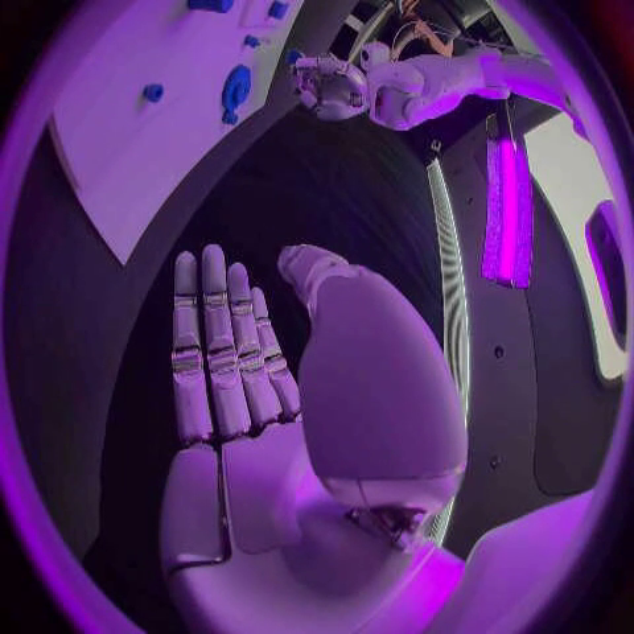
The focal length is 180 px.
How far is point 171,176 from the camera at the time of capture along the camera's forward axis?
0.547 feet

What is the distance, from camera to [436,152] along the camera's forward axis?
1839mm

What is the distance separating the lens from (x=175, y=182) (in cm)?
18.3
